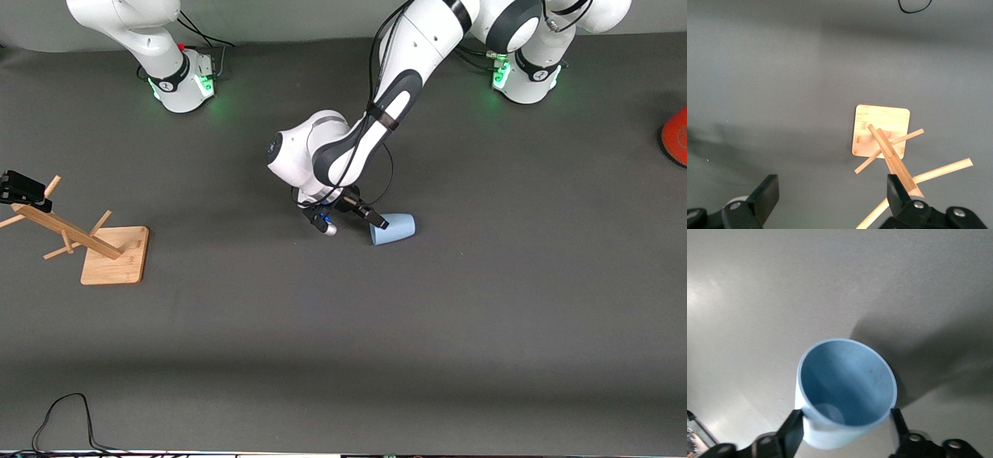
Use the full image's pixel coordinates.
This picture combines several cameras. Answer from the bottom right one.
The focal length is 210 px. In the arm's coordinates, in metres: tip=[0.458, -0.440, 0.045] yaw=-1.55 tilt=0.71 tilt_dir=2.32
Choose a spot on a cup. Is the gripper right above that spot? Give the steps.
Cup: at (846, 395)
Going straight down, the gripper lands at: (846, 426)
Gap right in the picture ≈ -0.022 m
Gap up in the picture ≈ -0.002 m
Picture right, in the arm's axes = (cos(yaw), sin(yaw)) = (cos(-1.55), sin(-1.55)) = (0.021, -1.000)
Picture up, in the arm's axes = (-sin(yaw), cos(yaw)) = (1.000, 0.021)
Move = gap right · picture right + gap up · picture up = -0.022 · (0.021, -1.000) + (-0.002) · (1.000, 0.021) = (-0.002, 0.022) m
Goal = tip + move = (0.458, -0.440) + (-0.002, 0.022) = (0.456, -0.418) m
Length of the move = √((-0.002)² + 0.022²) = 0.022 m
Lined up (within 0.02 m)? 0.022 ≥ 0.02, so no
